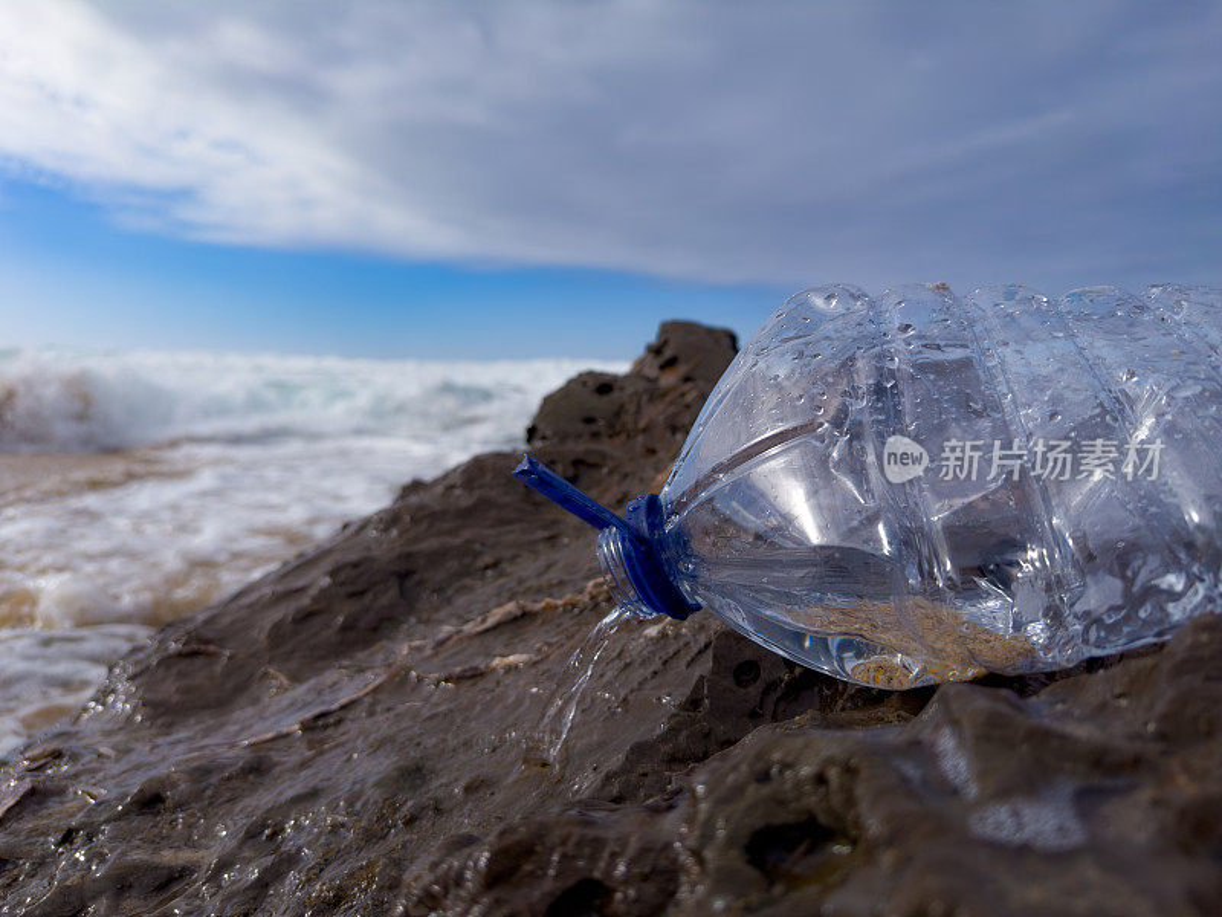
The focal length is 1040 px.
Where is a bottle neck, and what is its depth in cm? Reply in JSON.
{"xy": [620, 575], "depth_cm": 43.7}
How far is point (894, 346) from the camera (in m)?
0.461
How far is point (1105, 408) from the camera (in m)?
0.424
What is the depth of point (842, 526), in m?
0.430
